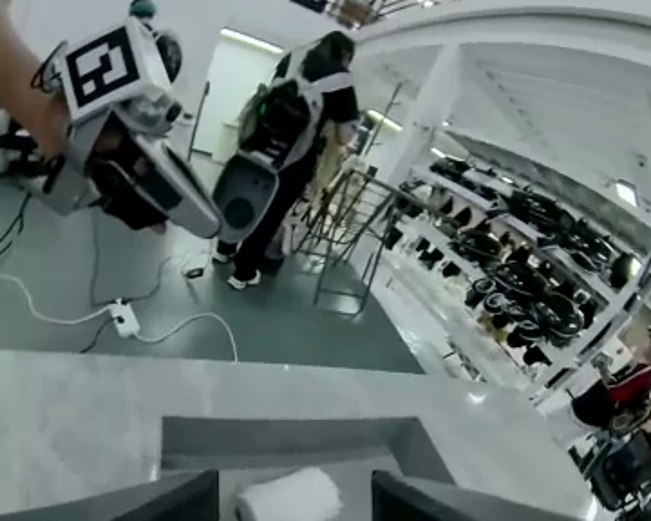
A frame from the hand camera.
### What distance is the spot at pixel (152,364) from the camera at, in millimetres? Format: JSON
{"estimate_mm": 216}

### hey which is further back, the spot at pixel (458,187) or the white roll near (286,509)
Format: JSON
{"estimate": "spot at pixel (458,187)"}

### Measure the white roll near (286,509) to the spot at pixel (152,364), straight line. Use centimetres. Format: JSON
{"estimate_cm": 18.1}

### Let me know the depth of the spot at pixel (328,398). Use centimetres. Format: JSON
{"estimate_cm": 27.8}

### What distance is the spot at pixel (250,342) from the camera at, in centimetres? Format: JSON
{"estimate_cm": 130.1}

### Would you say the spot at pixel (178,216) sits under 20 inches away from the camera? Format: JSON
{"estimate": true}

